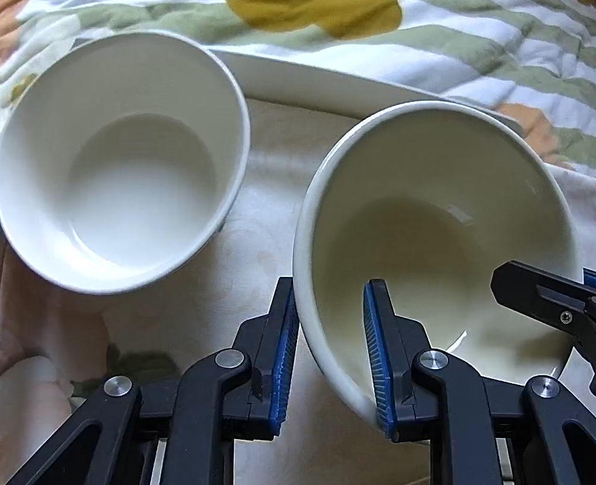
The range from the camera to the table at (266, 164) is 18.4 cm.
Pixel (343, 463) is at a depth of 16.5 cm.
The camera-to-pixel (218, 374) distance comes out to 7.8 cm.
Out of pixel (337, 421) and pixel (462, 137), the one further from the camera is pixel (337, 421).
